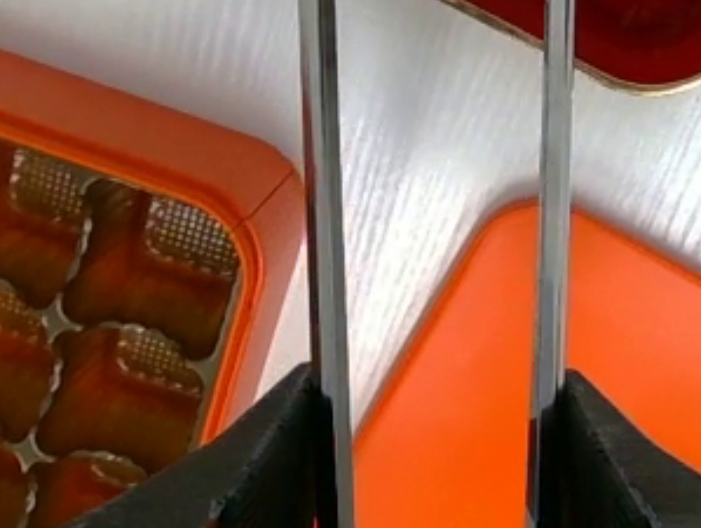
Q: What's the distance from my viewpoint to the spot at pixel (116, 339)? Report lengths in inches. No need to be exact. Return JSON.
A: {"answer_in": 12}
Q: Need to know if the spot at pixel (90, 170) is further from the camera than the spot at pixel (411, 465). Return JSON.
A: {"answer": false}
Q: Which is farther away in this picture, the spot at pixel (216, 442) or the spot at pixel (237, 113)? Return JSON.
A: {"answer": "spot at pixel (237, 113)"}
